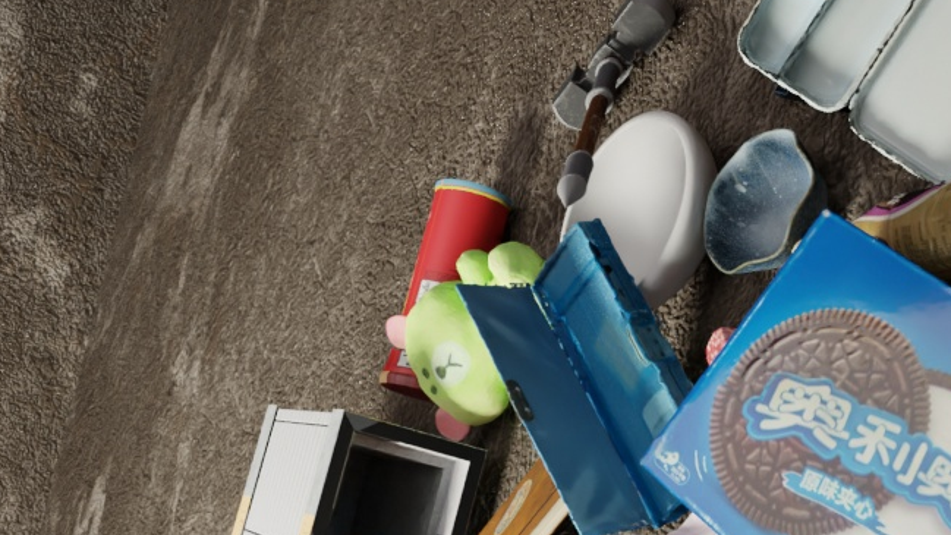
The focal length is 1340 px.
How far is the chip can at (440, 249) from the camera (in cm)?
134.9
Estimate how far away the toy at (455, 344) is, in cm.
123.7
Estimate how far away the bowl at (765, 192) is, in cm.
98.4
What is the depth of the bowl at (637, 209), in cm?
110.1
